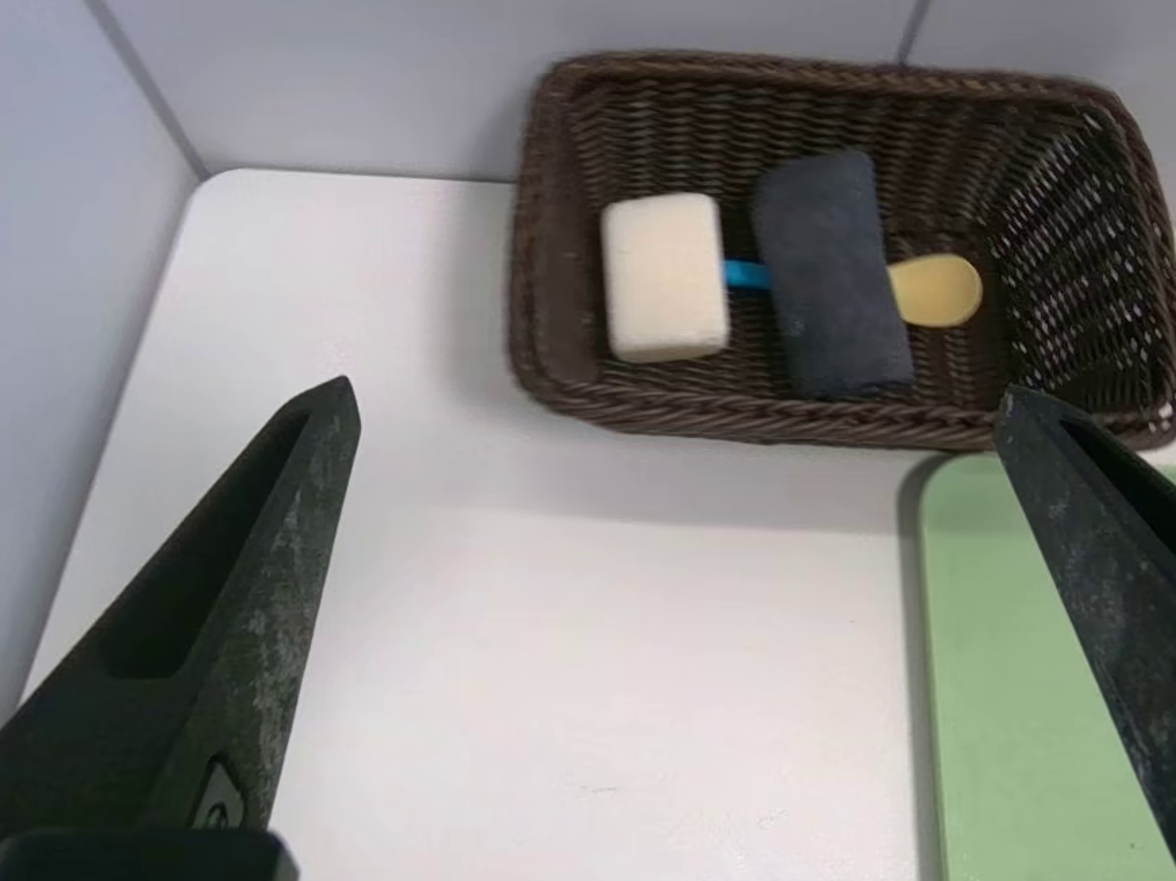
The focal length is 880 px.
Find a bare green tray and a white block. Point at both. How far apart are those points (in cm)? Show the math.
Bare green tray: pixel (1022, 719), depth ≈ 40.4 cm
White block: pixel (665, 276), depth ≈ 46.0 cm
Difference in the image plane ≈ 27.1 cm
Depth difference = 46.0 - 40.4 = 5.6 cm
Total distance = sqrt(difference in the image plane^2 + depth difference^2) = sqrt(27.1^2 + 5.6^2) = 27.7 cm
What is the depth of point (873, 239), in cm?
44.3
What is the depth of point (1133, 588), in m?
0.090
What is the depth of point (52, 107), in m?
0.404
